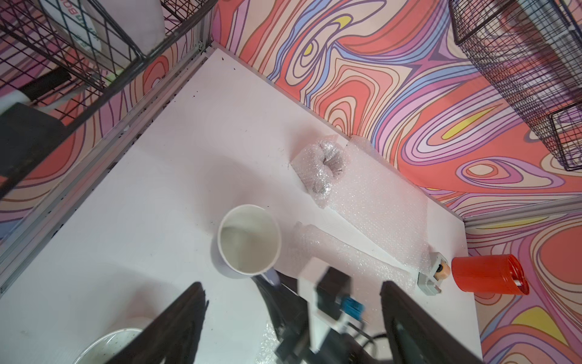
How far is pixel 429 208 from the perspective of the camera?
0.764m

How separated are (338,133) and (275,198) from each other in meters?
0.334

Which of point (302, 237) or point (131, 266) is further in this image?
point (302, 237)

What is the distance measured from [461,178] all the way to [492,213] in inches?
9.43

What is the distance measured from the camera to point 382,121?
640 mm

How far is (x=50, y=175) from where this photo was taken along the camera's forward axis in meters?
0.314

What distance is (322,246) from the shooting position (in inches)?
19.89

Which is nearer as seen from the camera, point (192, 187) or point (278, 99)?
point (192, 187)

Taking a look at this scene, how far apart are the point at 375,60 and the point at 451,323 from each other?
75.1cm

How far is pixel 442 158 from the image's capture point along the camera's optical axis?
26.59 inches

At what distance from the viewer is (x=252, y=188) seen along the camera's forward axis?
0.474 m

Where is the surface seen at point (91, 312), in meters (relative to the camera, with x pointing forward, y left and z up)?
(0.298, 0.294, -0.183)

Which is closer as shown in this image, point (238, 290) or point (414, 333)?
point (414, 333)

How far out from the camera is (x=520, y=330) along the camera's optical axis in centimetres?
62.6

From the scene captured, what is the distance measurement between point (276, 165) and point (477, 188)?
2.406 feet

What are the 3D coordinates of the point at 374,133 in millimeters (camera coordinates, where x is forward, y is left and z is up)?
(685, -279, 143)

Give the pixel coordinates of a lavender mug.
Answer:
(248, 239)

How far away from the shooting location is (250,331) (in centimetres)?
37.8
